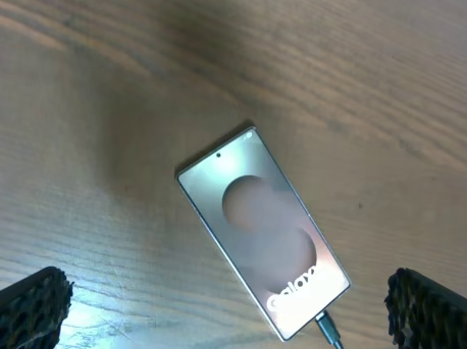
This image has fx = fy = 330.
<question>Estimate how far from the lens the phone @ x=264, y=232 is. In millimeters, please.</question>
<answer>266 millimeters.</answer>
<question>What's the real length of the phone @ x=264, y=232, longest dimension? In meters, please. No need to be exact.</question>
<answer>0.16 meters.</answer>
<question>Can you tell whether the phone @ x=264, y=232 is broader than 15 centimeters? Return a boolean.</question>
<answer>False</answer>
